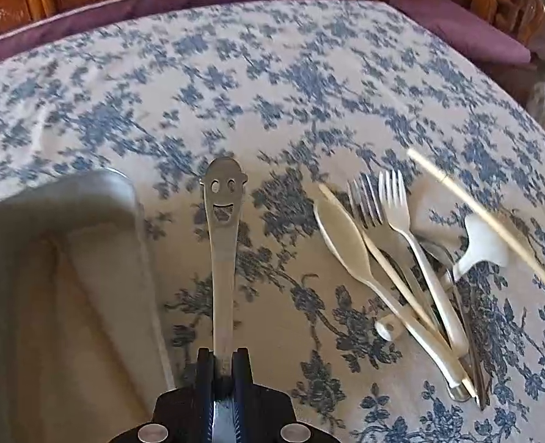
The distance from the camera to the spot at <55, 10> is 36.2 in.
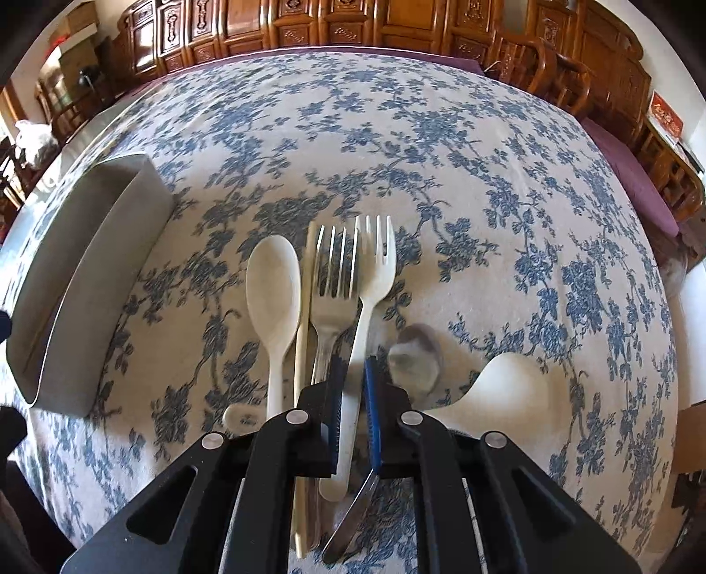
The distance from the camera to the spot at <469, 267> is 6.4 in.
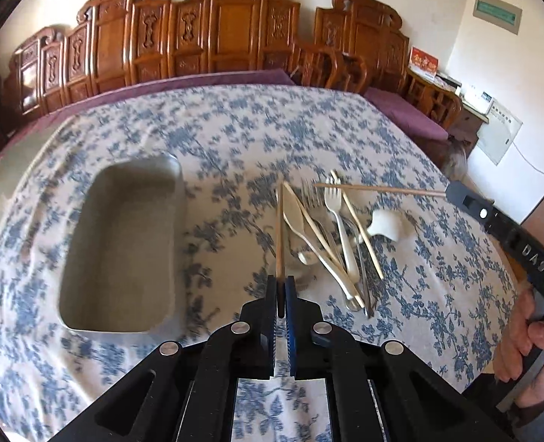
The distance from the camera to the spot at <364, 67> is 26.8 in.
